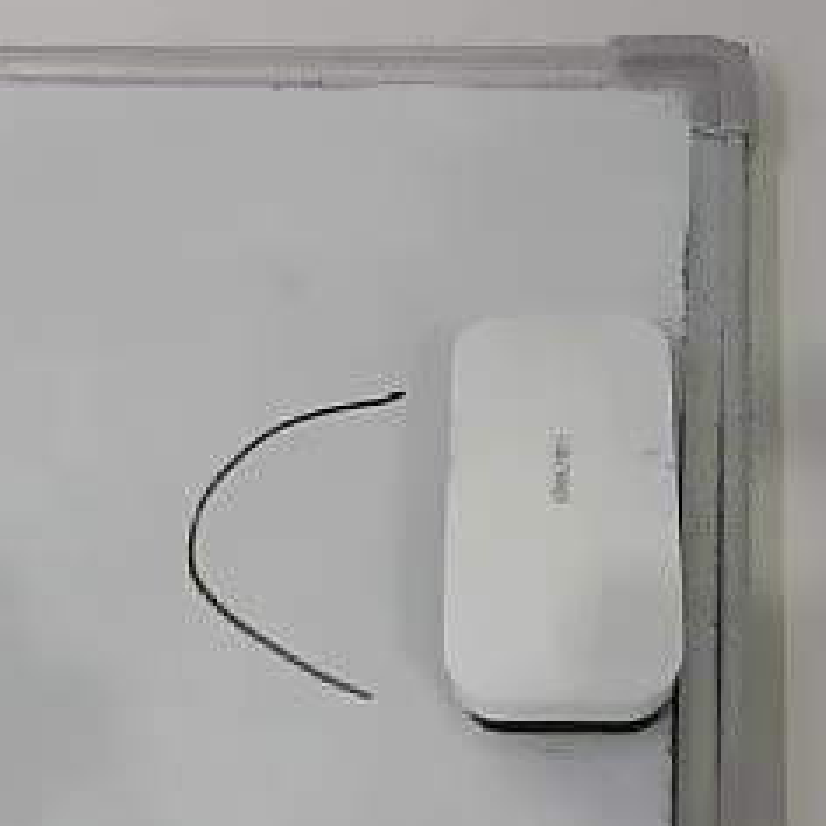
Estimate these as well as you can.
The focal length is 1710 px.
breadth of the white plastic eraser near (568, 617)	61 mm
